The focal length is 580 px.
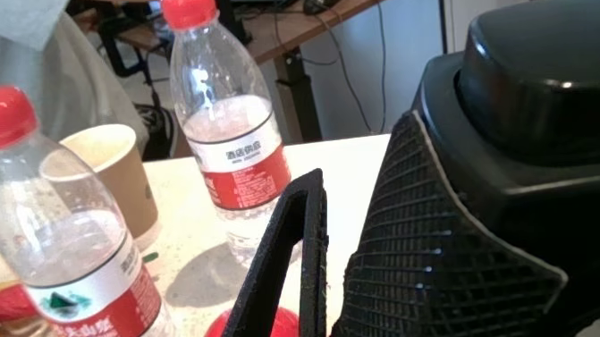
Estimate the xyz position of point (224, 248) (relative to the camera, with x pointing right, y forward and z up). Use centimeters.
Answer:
(-6.3, 49.1, -6.9)

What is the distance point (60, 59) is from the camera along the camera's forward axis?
89.0 centimetres

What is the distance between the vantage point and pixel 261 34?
110.7 centimetres

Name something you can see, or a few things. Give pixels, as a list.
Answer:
- tan paper cup (114, 172)

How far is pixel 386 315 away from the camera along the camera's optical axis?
2.60 inches

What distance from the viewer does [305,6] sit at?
44.36 inches

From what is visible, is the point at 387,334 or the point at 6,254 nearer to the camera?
the point at 387,334

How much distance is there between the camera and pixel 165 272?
1.580 feet

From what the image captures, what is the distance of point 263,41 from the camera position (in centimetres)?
108.0

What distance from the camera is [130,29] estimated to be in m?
1.250

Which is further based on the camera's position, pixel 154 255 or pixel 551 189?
pixel 154 255

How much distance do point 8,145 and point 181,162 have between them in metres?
0.358

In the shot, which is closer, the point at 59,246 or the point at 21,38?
the point at 59,246

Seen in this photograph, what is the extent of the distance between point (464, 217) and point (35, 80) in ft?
2.930

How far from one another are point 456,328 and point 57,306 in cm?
29.4

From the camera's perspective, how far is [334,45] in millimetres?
1749

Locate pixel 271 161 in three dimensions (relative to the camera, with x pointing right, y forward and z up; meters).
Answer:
(-0.020, 0.416, 0.004)
